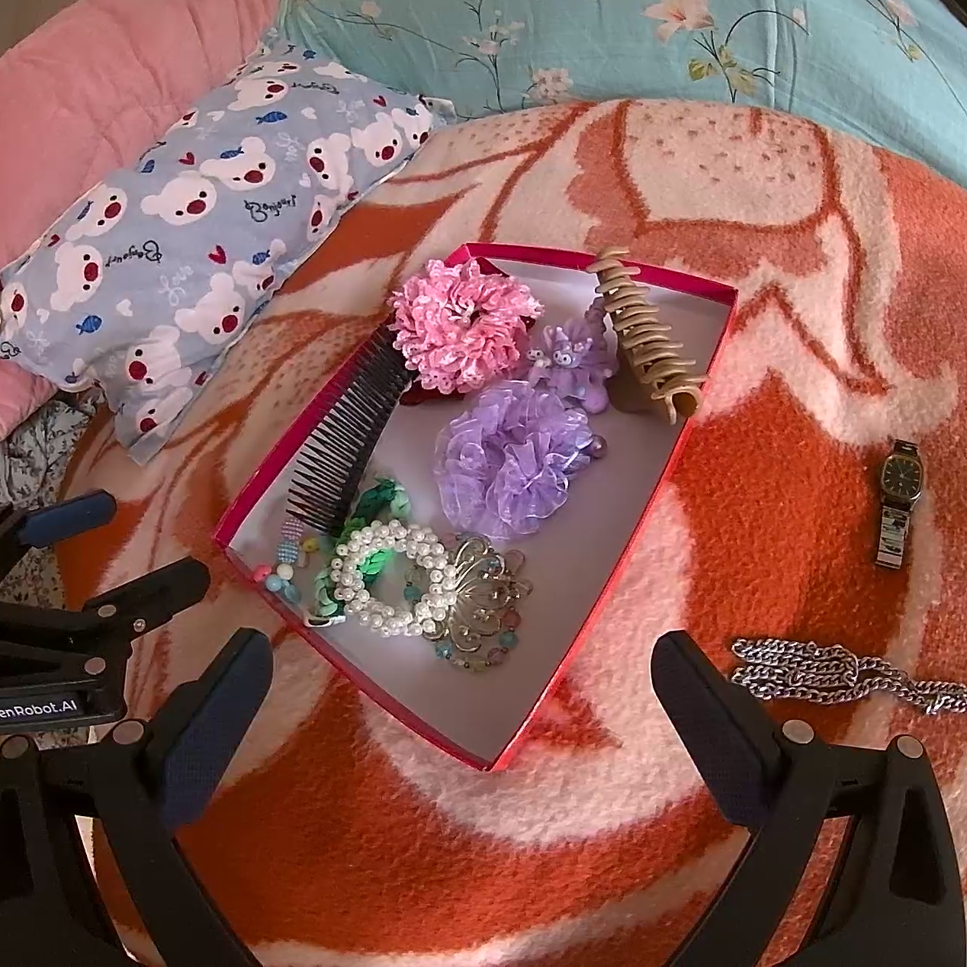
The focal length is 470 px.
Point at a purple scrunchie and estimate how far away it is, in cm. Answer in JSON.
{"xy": [510, 460], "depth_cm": 21.1}
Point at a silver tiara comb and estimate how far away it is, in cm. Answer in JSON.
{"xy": [483, 589], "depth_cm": 20.7}
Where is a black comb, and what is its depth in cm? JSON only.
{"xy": [345, 432], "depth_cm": 28.4}
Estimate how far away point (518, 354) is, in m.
0.258
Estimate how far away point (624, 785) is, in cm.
15.6
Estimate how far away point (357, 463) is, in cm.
27.2
